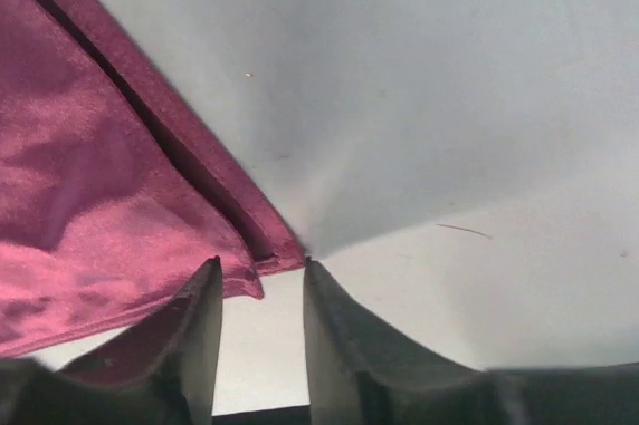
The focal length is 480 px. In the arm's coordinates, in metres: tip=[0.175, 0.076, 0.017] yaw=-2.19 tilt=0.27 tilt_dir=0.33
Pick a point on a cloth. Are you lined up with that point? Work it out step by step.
Cloth: pixel (21, 192)
Going straight down, the gripper lands at: (268, 250)
Offset right in the image ≈ -0.082 m
Offset up in the image ≈ 0.013 m
Image right, in the arm's axes = (cos(yaw), sin(yaw)) = (cos(-2.19), sin(-2.19)) = (-0.580, -0.814)
Image up, in the arm's axes = (-sin(yaw), cos(yaw)) = (0.814, -0.580)
Move = offset right · image right + offset up · image up = -0.082 · (-0.580, -0.814) + 0.013 · (0.814, -0.580) = (0.058, 0.059) m
Goal = tip + move = (0.175, 0.076) + (0.058, 0.059) = (0.233, 0.135) m
Length of the move = √(0.058² + 0.059²) = 0.083 m
Lined up (within 0.02 m)? 0.083 ≥ 0.02, so no
